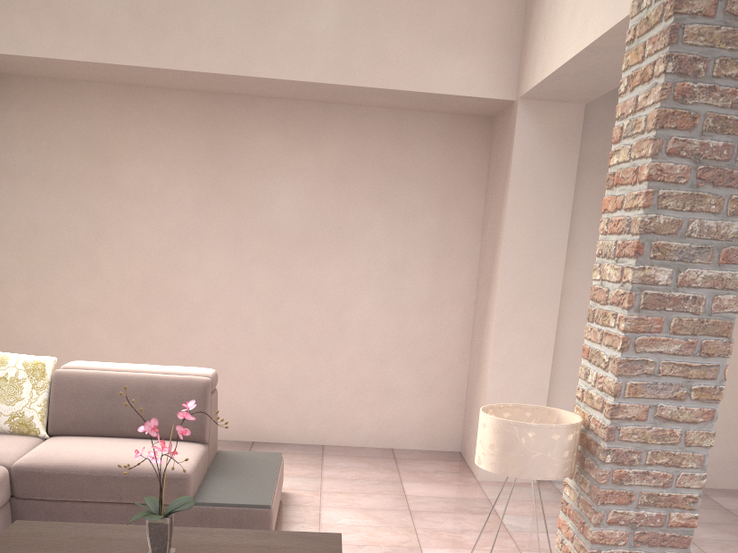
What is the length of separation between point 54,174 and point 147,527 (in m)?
3.60

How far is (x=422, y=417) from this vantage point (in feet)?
19.1

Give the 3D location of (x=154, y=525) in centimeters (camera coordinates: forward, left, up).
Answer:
(258, 71, -80)

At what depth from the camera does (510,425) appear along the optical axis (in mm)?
2878

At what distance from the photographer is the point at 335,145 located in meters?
5.72

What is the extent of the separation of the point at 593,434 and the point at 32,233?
413 cm

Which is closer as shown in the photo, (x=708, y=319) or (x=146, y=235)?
(x=708, y=319)

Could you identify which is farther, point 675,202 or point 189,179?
point 189,179

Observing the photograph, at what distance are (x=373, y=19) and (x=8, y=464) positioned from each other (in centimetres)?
308

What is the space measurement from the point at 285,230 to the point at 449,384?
60.3 inches

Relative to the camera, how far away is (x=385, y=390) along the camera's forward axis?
579 centimetres

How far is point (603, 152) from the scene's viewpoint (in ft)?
16.8

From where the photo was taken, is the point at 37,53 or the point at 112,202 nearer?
the point at 37,53

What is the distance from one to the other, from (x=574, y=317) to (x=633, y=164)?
2314 millimetres

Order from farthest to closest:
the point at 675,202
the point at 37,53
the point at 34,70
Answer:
the point at 34,70
the point at 37,53
the point at 675,202

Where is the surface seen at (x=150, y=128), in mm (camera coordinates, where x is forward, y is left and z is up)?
(5663, 1381, 884)

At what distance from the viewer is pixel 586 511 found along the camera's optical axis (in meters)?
2.90

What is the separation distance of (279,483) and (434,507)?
926 millimetres

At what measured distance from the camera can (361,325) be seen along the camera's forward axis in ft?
18.9

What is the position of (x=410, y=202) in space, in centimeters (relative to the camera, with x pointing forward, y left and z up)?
(575, -28, 47)

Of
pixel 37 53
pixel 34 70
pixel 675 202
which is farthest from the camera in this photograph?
pixel 34 70

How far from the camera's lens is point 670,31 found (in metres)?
2.76

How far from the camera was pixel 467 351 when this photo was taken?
581 centimetres
